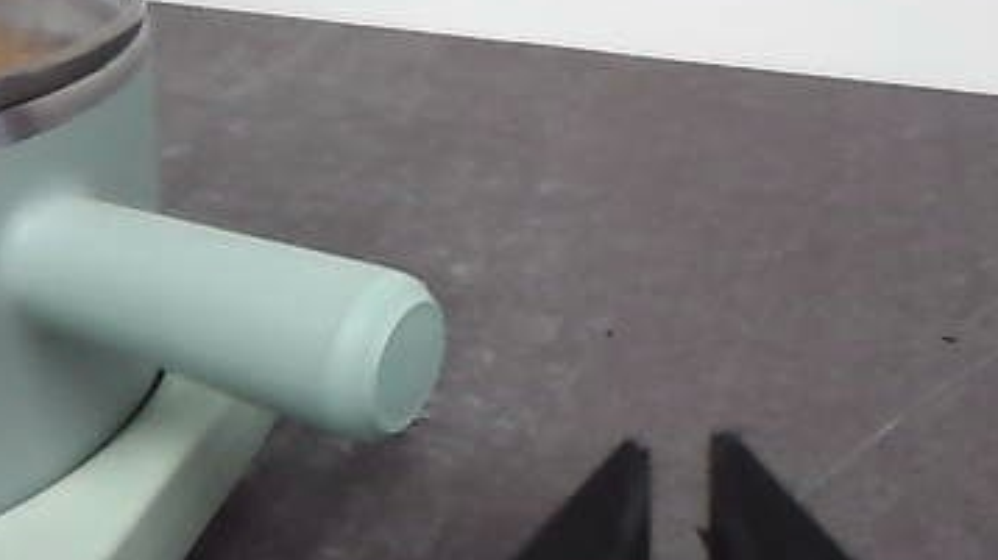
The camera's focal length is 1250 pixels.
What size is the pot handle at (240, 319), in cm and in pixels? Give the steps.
Actual size ≈ 8.7 cm
Edge pixels: (1, 260), (439, 369)
Apparent size = √((439 − 1)² + (369 − 260)²) = 451 px
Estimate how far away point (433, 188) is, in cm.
55.7
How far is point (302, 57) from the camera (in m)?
0.696
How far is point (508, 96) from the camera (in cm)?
66.8
